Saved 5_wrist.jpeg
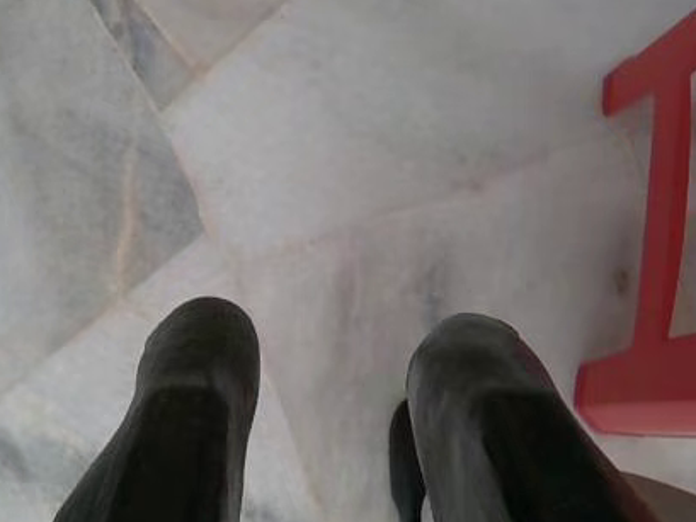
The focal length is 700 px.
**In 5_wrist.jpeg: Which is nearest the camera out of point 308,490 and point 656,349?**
Point 656,349.

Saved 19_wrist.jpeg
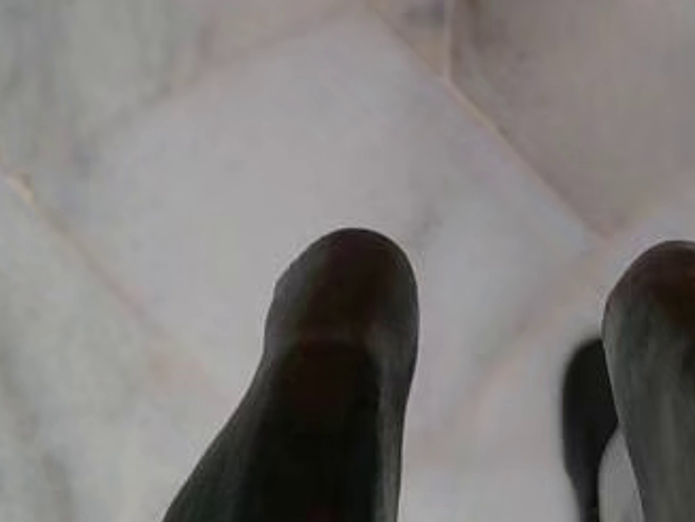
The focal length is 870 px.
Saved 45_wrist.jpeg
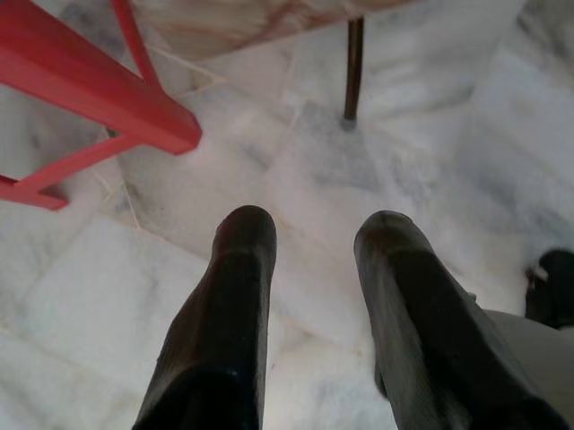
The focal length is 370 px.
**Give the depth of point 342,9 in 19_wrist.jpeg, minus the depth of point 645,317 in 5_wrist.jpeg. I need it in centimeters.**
12.1 cm.

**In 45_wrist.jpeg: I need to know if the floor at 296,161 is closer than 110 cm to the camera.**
Yes.

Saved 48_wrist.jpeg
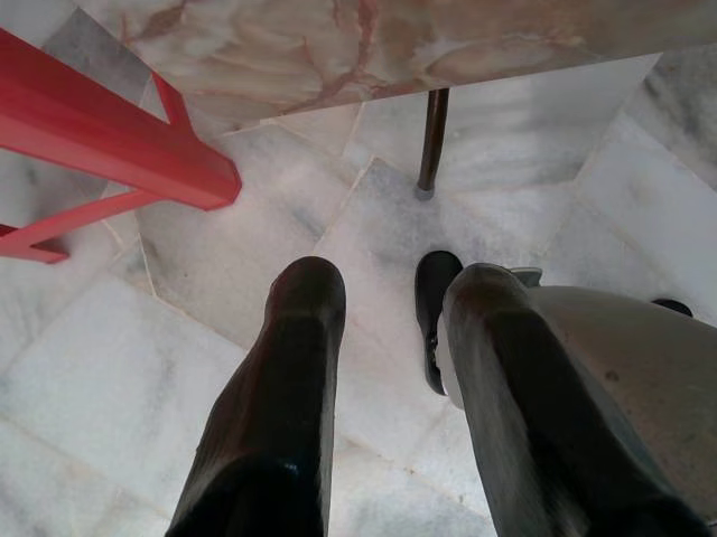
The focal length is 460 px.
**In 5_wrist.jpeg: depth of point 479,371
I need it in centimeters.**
8.3 cm.

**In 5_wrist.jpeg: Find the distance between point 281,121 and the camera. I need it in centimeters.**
68.4 cm.

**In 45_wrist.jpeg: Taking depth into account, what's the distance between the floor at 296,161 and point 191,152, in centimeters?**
19.2 cm.

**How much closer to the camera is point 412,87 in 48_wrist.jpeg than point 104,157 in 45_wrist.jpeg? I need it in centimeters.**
19.6 cm.

